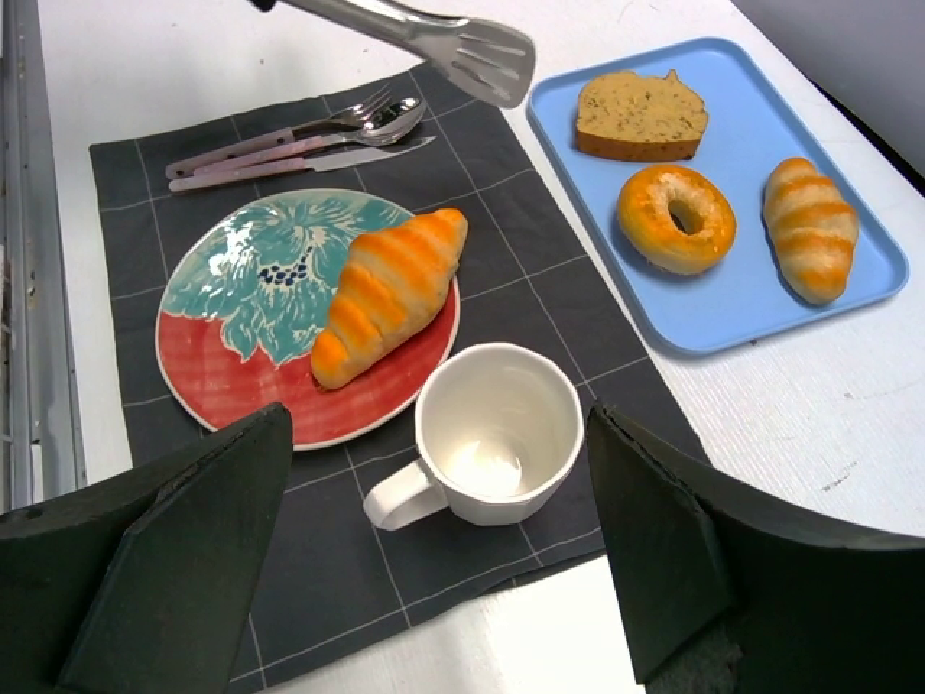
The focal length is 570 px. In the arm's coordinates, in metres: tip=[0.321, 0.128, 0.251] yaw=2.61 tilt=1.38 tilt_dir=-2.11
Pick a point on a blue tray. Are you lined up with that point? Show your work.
Blue tray: at (740, 302)
Spot straight below the gripper: (446, 554)
Offset right in the image ~ 0.222 m
Offset up in the image ~ 0.183 m
Image right, in the arm's axes = (cos(yaw), sin(yaw)) = (cos(2.61), sin(2.61)) = (-0.862, 0.507)
Image up, in the arm's axes = (-sin(yaw), cos(yaw)) = (-0.507, -0.862)
Move = offset right * image right + offset up * image up = 0.222 * (-0.862, 0.507) + 0.183 * (-0.507, -0.862) = (-0.284, -0.045) m
New position = tip + move = (0.321, 0.128) + (-0.284, -0.045) = (0.037, 0.083) m
Distance to move = sqrt((-0.284)**2 + (-0.045)**2) = 0.288 m
Lined up (within 0.02 m)? 0.288 >= 0.02, so no
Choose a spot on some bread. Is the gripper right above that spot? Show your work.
Bread: at (396, 275)
Spot straight below the gripper: (446, 554)
Offset right in the image ~ -0.034 m
Offset up in the image ~ 0.164 m
Image right, in the arm's axes = (cos(yaw), sin(yaw)) = (cos(2.61), sin(2.61)) = (-0.862, 0.507)
Image up, in the arm's axes = (-sin(yaw), cos(yaw)) = (-0.507, -0.862)
Move = offset right * image right + offset up * image up = -0.034 * (-0.862, 0.507) + 0.164 * (-0.507, -0.862) = (-0.054, -0.159) m
New position = tip + move = (0.321, 0.128) + (-0.054, -0.159) = (0.267, -0.031) m
Distance to move = sqrt((-0.054)**2 + (-0.159)**2) = 0.168 m
Lined up (within 0.02 m)? 0.168 >= 0.02, so no
